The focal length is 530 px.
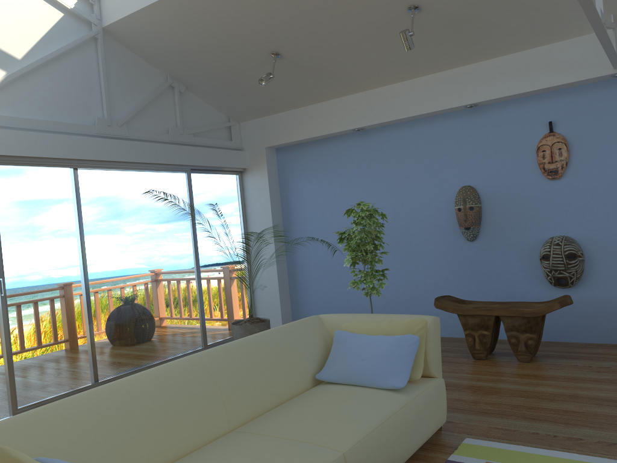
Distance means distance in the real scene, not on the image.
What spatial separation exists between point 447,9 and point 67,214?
3.56m

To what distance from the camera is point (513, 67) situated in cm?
463

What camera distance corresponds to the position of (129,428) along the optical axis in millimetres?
2077

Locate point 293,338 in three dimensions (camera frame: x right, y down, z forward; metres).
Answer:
(-0.09, 0.62, 3.08)

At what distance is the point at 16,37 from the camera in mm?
4351

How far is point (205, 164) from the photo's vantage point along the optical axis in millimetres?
5851

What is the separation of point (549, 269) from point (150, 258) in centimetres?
369

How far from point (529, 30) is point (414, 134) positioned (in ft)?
4.74

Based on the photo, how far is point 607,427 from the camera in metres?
2.88

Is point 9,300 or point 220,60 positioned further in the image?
point 220,60

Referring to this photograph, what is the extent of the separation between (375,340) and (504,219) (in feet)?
8.37

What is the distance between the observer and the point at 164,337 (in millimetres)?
5316

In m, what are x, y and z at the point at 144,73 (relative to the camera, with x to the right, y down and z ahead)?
(-1.65, -1.59, 5.39)

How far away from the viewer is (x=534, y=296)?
191 inches

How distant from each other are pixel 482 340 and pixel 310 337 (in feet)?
6.17

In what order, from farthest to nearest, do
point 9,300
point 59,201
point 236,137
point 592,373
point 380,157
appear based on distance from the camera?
point 236,137
point 380,157
point 59,201
point 9,300
point 592,373

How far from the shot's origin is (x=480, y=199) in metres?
5.06

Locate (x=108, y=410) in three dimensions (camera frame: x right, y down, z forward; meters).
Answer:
(-0.78, 0.70, 2.07)

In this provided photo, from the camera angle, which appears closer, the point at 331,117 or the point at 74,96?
the point at 74,96

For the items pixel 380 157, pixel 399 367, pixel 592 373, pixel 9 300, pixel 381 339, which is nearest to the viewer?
pixel 399 367

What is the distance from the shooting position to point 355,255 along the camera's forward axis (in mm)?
4397

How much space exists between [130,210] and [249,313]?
1507 mm

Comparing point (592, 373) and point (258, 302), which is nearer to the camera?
point (592, 373)
